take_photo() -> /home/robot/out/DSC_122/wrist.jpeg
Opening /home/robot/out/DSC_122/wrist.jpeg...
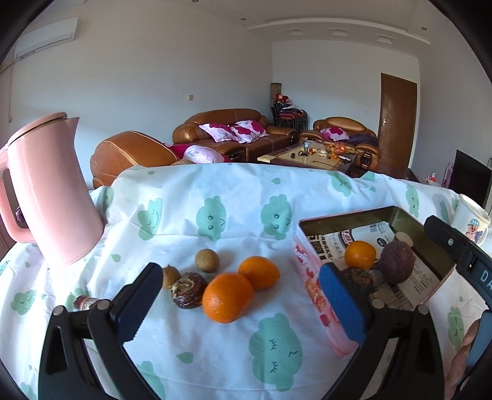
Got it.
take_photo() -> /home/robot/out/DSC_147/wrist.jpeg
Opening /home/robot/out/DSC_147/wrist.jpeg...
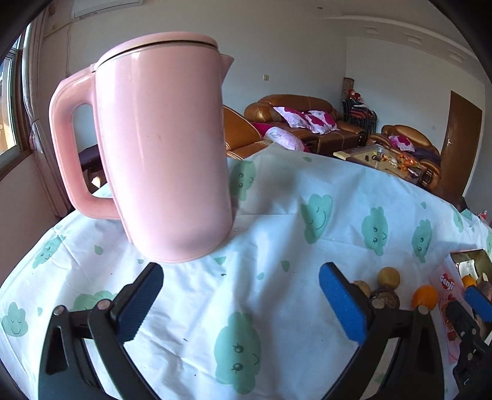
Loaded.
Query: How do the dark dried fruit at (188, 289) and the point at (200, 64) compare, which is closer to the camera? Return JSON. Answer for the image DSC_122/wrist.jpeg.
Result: {"result": "dark dried fruit at (188, 289)"}
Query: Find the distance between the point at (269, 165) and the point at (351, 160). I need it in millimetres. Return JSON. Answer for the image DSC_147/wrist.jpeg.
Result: {"result_mm": 1436}
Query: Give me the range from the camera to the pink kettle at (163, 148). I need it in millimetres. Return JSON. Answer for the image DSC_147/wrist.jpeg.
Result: {"result_mm": 130}
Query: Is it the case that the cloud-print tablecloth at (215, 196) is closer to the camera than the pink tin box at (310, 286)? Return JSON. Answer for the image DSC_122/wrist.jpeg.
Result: {"result": false}
